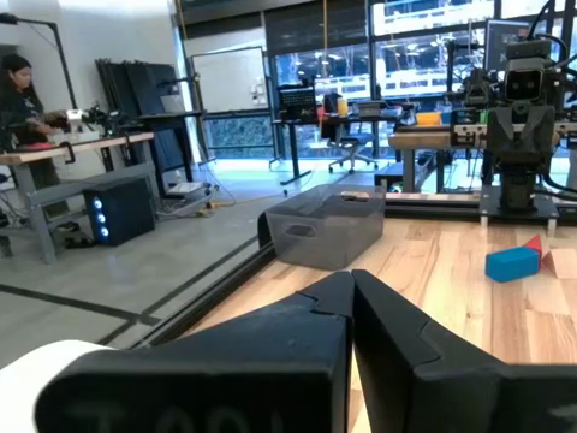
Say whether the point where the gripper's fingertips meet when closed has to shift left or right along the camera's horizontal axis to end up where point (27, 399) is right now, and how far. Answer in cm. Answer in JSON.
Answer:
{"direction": "left", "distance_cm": 20.7}

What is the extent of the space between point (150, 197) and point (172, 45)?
2512 mm

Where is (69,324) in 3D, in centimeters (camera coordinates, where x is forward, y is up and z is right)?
(224.7, -60.5, -123.0)

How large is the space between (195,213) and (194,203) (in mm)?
136

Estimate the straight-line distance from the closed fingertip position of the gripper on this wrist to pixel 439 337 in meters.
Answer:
0.04

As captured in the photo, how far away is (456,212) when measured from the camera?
721 millimetres

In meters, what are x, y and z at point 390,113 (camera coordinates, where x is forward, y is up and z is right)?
(4.149, 1.109, 1.099)

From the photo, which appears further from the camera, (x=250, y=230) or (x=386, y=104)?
(x=386, y=104)

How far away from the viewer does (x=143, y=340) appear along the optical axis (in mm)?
424

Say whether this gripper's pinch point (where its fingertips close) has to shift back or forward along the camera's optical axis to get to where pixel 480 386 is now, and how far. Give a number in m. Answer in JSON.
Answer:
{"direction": "back", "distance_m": 0.072}

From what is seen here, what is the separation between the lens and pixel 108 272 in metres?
2.89

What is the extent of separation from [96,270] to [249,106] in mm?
3079

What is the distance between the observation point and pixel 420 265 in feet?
1.84

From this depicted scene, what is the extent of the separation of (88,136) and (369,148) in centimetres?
305.0

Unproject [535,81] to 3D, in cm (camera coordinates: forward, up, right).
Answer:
(50.3, 18.3, 33.3)

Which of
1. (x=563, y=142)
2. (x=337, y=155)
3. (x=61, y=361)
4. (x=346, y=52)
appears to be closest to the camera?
(x=61, y=361)

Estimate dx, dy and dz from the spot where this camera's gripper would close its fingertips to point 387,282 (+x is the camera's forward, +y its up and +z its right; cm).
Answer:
(41.6, -6.9, 11.9)

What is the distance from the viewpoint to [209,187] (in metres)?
4.69

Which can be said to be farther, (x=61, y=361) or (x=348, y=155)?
(x=348, y=155)

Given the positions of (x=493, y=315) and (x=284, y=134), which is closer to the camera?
(x=493, y=315)

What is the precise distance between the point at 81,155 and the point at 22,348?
2108mm

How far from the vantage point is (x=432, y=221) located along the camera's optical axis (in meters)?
0.73

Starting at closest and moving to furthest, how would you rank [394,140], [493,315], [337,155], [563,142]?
[493,315]
[563,142]
[394,140]
[337,155]

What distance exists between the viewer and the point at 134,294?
252.1 cm

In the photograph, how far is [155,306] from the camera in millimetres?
2330

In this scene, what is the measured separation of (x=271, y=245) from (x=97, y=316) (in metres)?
2.02

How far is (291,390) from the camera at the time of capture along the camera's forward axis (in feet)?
0.12
